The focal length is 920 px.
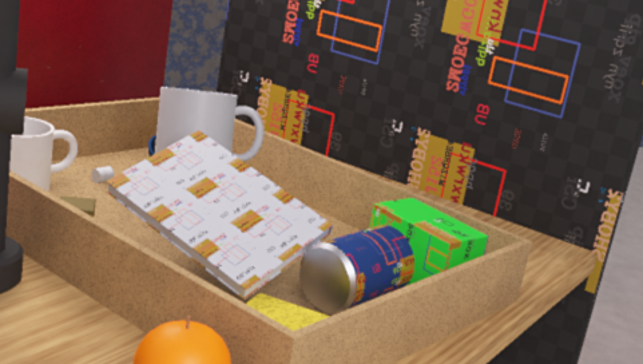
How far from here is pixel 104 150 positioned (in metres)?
1.29

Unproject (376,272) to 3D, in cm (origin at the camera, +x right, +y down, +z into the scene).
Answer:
(5.5, 9.1, 92.6)

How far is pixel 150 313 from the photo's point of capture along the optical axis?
838 mm

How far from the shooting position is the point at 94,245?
0.88m

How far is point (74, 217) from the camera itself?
89.3 centimetres

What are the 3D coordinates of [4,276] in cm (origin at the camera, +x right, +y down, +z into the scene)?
(-29.4, 8.8, 86.5)

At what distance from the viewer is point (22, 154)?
3.523 feet

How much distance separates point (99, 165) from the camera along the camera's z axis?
124.4 centimetres

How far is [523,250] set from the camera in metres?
1.01

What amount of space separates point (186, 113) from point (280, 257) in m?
0.25

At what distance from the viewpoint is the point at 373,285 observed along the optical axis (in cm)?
92.5

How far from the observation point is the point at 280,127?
1504 mm

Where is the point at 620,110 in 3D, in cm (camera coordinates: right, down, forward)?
(39.2, -9.4, 119.3)
